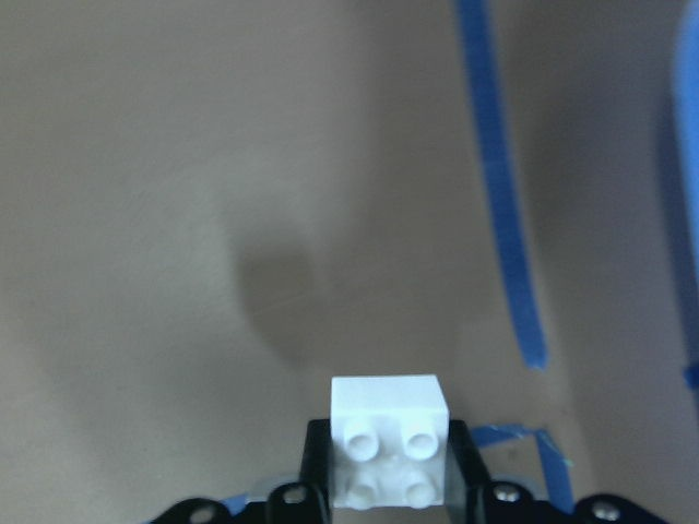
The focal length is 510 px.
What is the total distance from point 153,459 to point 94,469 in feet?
0.08

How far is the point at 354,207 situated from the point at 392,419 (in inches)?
2.88

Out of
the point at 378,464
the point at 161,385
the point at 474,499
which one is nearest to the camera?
the point at 474,499

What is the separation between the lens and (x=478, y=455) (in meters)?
0.13

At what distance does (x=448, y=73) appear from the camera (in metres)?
0.17

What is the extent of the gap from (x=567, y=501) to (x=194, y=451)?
153 mm

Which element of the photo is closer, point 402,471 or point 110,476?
point 402,471

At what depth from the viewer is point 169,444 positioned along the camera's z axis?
7.76 inches

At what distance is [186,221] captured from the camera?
175 millimetres

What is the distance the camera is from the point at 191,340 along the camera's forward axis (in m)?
0.19

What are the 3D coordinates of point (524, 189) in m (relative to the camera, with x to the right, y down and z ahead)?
(0.060, -0.026, 0.176)

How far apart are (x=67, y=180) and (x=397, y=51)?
4.63 inches

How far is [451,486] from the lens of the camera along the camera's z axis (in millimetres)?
137

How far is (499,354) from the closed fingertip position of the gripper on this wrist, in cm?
5.9

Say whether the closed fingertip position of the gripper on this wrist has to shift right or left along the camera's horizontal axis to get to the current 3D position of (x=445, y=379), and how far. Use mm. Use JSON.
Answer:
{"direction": "right", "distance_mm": 23}

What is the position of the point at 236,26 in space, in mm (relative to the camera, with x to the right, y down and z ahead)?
(-37, -75, 160)

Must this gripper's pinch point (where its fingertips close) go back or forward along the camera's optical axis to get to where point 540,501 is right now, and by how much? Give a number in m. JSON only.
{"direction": "back", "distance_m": 0.048}

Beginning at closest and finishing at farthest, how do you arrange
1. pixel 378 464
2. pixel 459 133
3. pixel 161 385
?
pixel 378 464 < pixel 459 133 < pixel 161 385

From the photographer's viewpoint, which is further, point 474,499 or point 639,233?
point 639,233

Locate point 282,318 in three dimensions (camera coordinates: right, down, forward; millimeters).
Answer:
(-26, 20, 185)

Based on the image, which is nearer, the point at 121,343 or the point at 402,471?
the point at 402,471

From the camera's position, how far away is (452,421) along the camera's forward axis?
155mm

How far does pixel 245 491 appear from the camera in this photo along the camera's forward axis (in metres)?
0.20

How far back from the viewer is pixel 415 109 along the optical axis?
6.62 inches

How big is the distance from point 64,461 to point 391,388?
13.8cm

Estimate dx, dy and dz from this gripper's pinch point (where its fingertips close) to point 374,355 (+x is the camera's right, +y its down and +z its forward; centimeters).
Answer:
(-0.4, -2.3, 3.0)

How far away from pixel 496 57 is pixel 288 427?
0.15m
